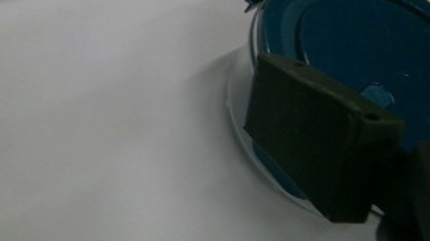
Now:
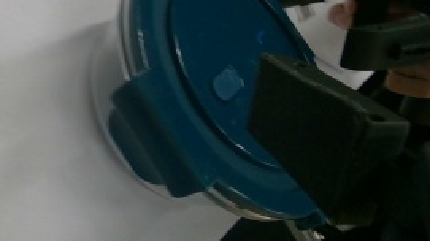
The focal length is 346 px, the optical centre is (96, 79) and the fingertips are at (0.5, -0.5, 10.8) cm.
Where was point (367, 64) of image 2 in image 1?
out of view
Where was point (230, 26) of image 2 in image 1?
[371, 41]
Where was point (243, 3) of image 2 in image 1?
[384, 15]
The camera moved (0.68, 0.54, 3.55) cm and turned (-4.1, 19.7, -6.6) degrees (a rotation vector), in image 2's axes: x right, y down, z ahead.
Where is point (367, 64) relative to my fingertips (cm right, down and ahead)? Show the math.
In image 1: out of view, so can't triangulate
Depth by eye ≈ 17.7 cm
Right of the camera = (x − centre x) × depth ÷ focal length = (367 − 96) × 17.7 ÷ 346 = 13.9 cm
Down from the camera = (y − centre y) × depth ÷ focal length = (64 − 79) × 17.7 ÷ 346 = -0.8 cm
From the fingertips = (right, down, depth) − fingertips = (13.9, -0.8, 17.7) − (0.5, -0.5, 10.8) = (13.4, -0.3, 6.9) cm
Is that point where the fingertips would close? no
